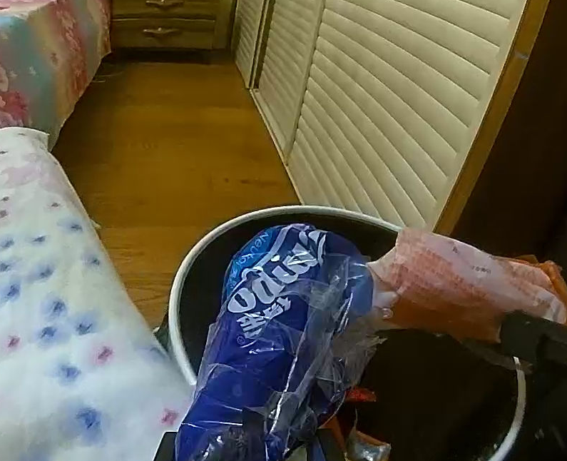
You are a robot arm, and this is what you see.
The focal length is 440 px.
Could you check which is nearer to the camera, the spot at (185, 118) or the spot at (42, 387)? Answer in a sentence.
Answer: The spot at (42, 387) sits closer.
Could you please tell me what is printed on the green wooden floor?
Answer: The floor is brown, with no visible print.
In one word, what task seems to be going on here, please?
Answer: Disposal
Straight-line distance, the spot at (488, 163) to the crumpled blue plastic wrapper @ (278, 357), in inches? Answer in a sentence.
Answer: They're about 18.1 inches apart.
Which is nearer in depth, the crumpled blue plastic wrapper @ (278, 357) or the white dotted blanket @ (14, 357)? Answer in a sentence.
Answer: It looks like the crumpled blue plastic wrapper is nearer.
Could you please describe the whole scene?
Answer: A crumpled blue plastic wrapper with white lettering is held over a round dark bin with a pale rim, and other wrappers are in or near the bin. To the left is white fabric with blue and pink spots. Behind them are a brown wooden floor, pale louvered doors and a wooden piece of furniture with drawers.
